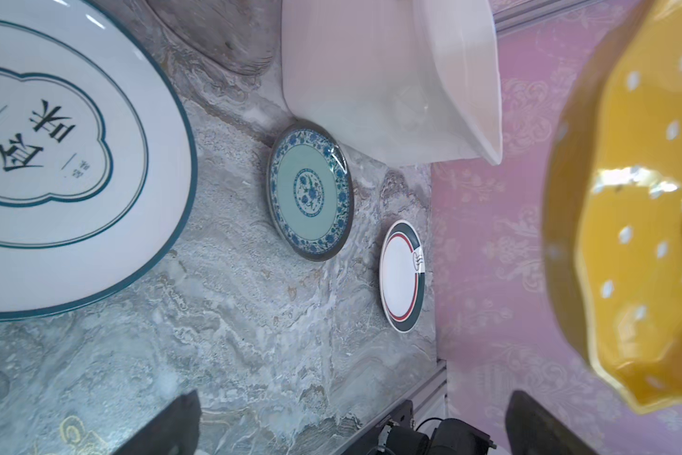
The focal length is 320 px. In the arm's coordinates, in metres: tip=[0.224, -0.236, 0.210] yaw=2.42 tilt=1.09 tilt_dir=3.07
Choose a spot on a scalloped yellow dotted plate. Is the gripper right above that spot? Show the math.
Scalloped yellow dotted plate: pixel (666, 185)
Where the gripper would land: (85, 334)
Error right in the picture ≈ 0.135 m
Error up in the picture ≈ 0.077 m
Picture right, in the arm's axes = (cos(yaw), sin(yaw)) = (cos(2.42), sin(2.42)) = (-0.751, 0.661)
Picture up, in the arm's axes = (-sin(yaw), cos(yaw)) = (-0.661, -0.751)
Move = error right × picture right + error up × picture up = 0.135 × (-0.751, 0.661) + 0.077 × (-0.661, -0.751) = (-0.152, 0.031) m
Target = tip + move = (0.224, -0.236) + (-0.152, 0.031) = (0.072, -0.205) m
Length of the move = √((-0.152)² + 0.031²) = 0.155 m
Lined up (within 0.02 m)? 0.155 ≥ 0.02, so no
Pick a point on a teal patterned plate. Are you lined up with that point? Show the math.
Teal patterned plate: pixel (311, 190)
Where the gripper would land: (85, 334)
Error right in the picture ≈ 0.208 m
Error up in the picture ≈ 0.125 m
Picture right, in the arm's axes = (cos(yaw), sin(yaw)) = (cos(2.42), sin(2.42)) = (-0.751, 0.661)
Picture up, in the arm's axes = (-sin(yaw), cos(yaw)) = (-0.661, -0.751)
Move = error right × picture right + error up × picture up = 0.208 × (-0.751, 0.661) + 0.125 × (-0.661, -0.751) = (-0.239, 0.044) m
Target = tip + move = (0.224, -0.236) + (-0.239, 0.044) = (-0.015, -0.192) m
Length of the move = √((-0.239)² + 0.044²) = 0.243 m
Lined up (within 0.02 m)? 0.243 ≥ 0.02, so no
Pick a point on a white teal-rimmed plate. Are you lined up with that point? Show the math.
White teal-rimmed plate: pixel (26, 145)
Where the gripper would land: (85, 334)
Error right in the picture ≈ -0.036 m
Error up in the picture ≈ 0.104 m
Picture right, in the arm's axes = (cos(yaw), sin(yaw)) = (cos(2.42), sin(2.42)) = (-0.751, 0.661)
Picture up, in the arm's axes = (-sin(yaw), cos(yaw)) = (-0.661, -0.751)
Move = error right × picture right + error up × picture up = -0.036 × (-0.751, 0.661) + 0.104 × (-0.661, -0.751) = (-0.042, -0.102) m
Target = tip + move = (0.224, -0.236) + (-0.042, -0.102) = (0.182, -0.338) m
Length of the move = √((-0.042)² + (-0.102)²) = 0.110 m
Lined up (within 0.02 m)? 0.110 ≥ 0.02, so no
